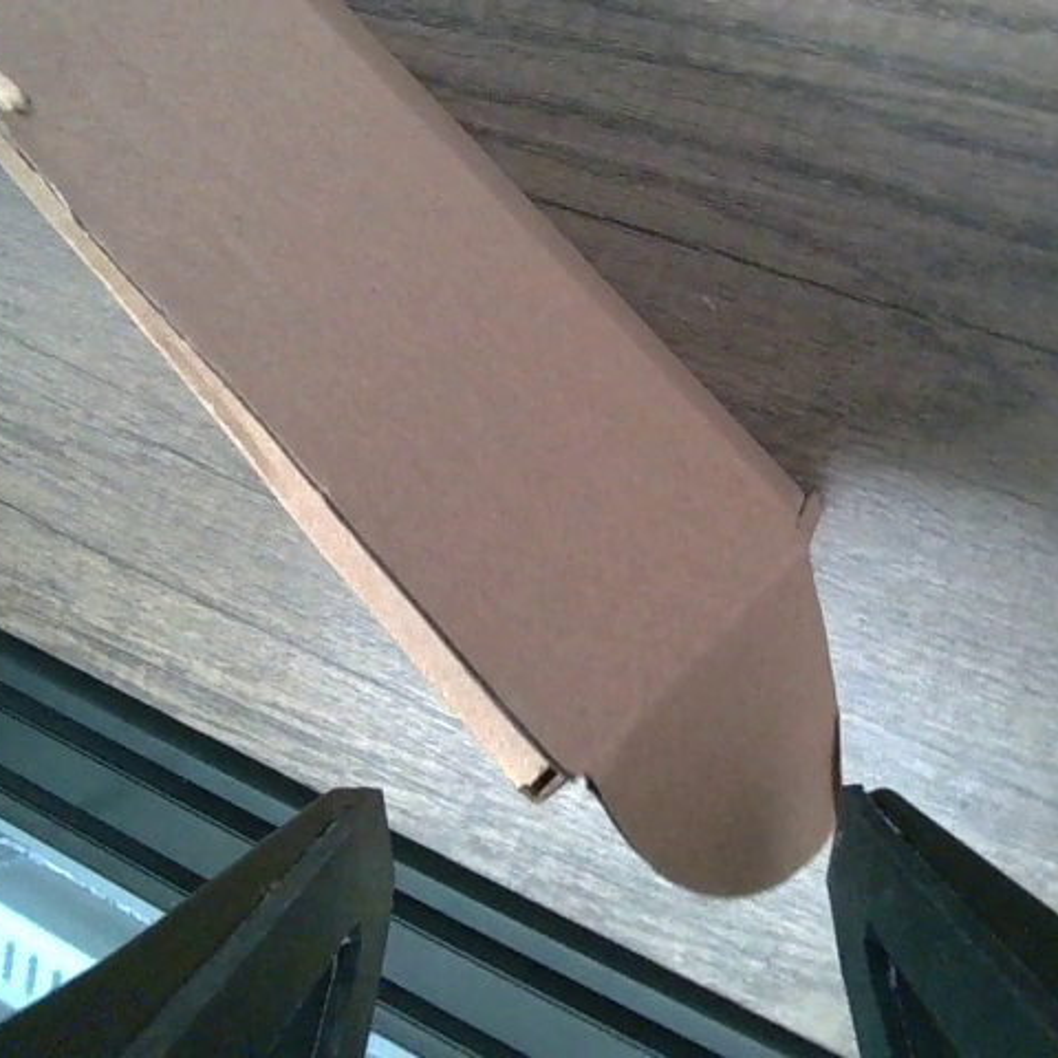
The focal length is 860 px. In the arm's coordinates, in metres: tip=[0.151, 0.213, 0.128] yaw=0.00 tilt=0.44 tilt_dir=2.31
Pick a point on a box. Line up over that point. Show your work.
Box: pixel (505, 463)
Where the gripper would land: (761, 618)
Error right in the image: about -0.011 m
Error up in the image: about 0.041 m
Image right, in the arm's axes = (cos(yaw), sin(yaw)) = (cos(0.00), sin(0.00)) = (1.000, 0.000)
Image up, in the arm's axes = (-sin(yaw), cos(yaw)) = (0.000, 1.000)
Move = error right * image right + error up * image up = -0.011 * (1.000, 0.000) + 0.041 * (0.000, 1.000) = (-0.011, 0.041) m
Goal = tip + move = (0.151, 0.213) + (-0.011, 0.041) = (0.140, 0.254) m
Distance to move = sqrt((-0.011)^2 + 0.041^2) = 0.042 m
Lined up before the move (within 0.02 m)? 0.042 >= 0.02, so no
